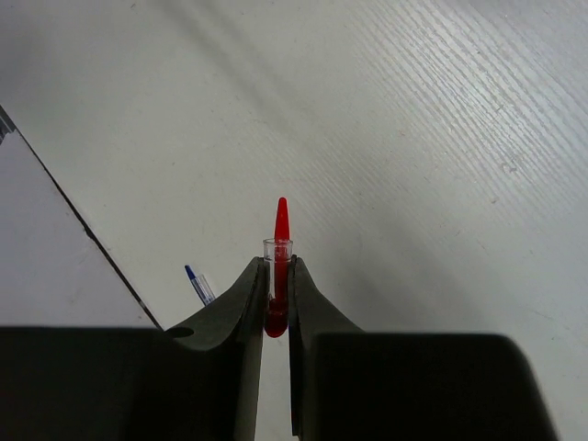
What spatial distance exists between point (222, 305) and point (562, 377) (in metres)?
0.26

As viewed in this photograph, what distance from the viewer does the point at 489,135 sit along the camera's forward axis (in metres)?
0.23

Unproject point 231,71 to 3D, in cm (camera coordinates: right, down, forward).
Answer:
(-5.2, -12.8, 29.6)

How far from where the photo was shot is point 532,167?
9.03 inches

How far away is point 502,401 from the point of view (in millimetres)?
30

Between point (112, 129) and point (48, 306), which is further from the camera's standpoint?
point (48, 306)

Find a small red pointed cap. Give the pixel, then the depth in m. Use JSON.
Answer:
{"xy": [281, 220], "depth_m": 0.143}

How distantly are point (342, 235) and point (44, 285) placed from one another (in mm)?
375

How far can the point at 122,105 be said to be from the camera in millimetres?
344

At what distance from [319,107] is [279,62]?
1.89 inches

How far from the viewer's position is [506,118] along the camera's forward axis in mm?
230

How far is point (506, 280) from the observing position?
245 mm

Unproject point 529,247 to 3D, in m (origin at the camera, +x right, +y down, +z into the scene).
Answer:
(0.157, 0.014, 0.237)

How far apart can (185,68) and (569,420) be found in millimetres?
398

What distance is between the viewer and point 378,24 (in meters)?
0.25

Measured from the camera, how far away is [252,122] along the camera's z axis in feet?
0.97

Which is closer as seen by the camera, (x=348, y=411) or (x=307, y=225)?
(x=348, y=411)

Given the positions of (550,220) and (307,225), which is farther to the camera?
(307,225)
